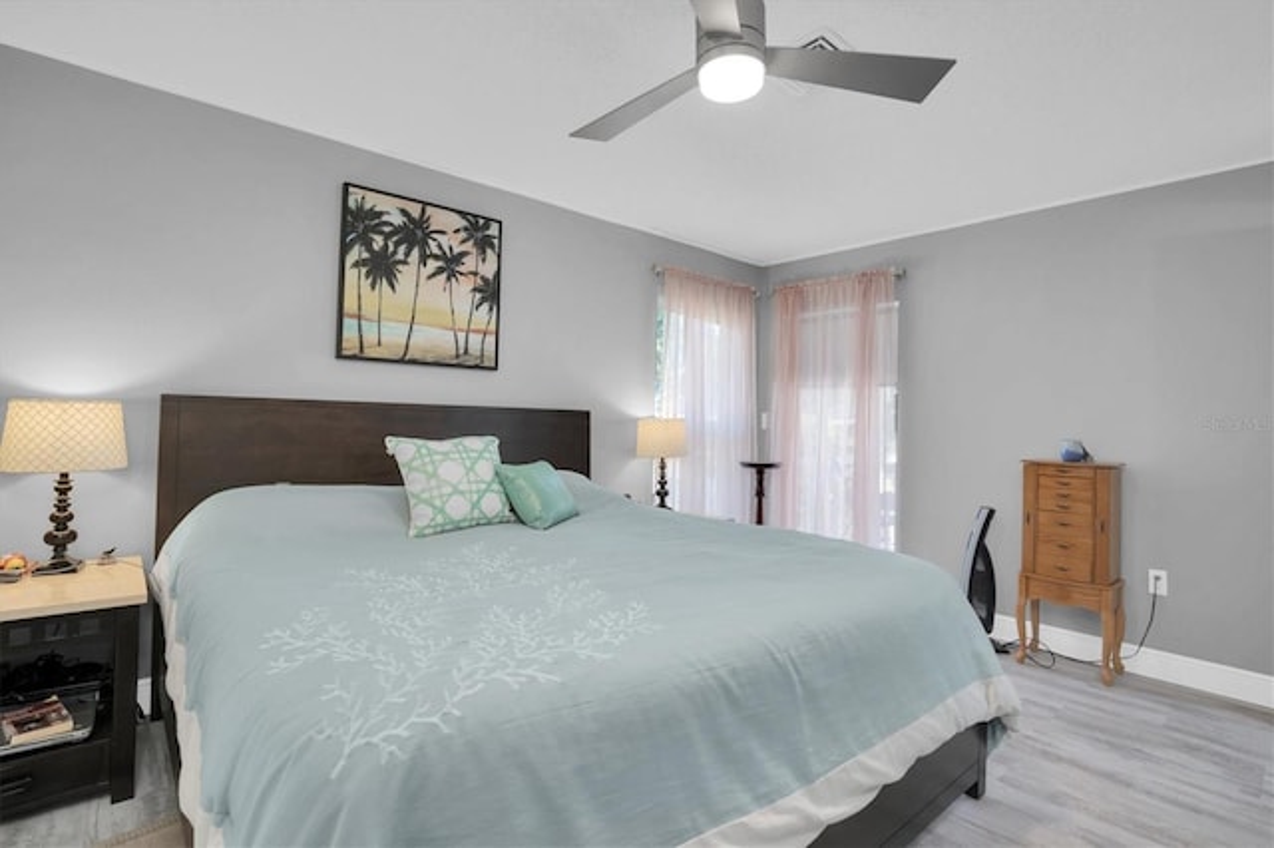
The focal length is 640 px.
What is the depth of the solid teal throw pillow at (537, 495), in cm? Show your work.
Edge pixels: (521, 464), (551, 527)
Actual size ~ 29.4 cm
Apparent size = sqrt((551 - 521)**2 + (527 - 464)**2) = 70 px
Distance from the camera = focal length * actual size / apparent size = 640 * 29.4 / 70 = 268.8 cm
